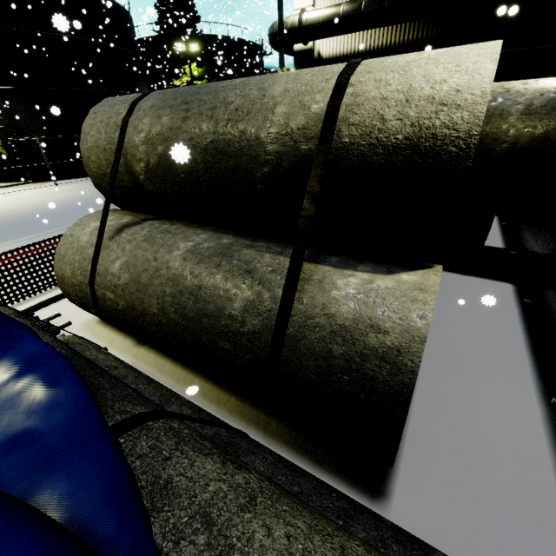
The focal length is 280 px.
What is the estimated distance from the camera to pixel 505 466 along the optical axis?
2.85m

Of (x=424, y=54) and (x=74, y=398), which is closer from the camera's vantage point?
(x=74, y=398)

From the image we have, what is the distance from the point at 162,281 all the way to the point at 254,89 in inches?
94.8

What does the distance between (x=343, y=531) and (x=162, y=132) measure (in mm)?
4211

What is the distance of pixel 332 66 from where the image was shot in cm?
280

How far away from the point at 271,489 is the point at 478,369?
3.92 m

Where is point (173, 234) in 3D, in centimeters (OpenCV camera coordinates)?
(-142, -58, 378)

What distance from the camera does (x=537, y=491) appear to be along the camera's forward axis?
8.70ft

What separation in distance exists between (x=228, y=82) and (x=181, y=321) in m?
2.95

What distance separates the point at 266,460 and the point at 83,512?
1497 mm

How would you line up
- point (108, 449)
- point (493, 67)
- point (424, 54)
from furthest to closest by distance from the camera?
1. point (424, 54)
2. point (493, 67)
3. point (108, 449)

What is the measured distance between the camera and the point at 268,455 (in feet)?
7.45

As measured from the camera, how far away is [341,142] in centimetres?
247

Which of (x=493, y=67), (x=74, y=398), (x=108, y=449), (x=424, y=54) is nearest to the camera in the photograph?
(x=108, y=449)

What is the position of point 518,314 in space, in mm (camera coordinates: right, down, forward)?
(4317, 664, 4996)

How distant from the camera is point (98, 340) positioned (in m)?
4.84

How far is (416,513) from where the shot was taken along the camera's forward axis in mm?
2545

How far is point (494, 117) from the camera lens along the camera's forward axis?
505 cm

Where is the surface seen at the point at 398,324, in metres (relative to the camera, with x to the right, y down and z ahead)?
(0.95, 0.37, 2.19)

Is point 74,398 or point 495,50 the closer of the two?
point 74,398

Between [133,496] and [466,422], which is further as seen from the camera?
[466,422]

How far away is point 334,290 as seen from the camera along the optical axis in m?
2.53

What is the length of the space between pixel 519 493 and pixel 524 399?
51.2 inches
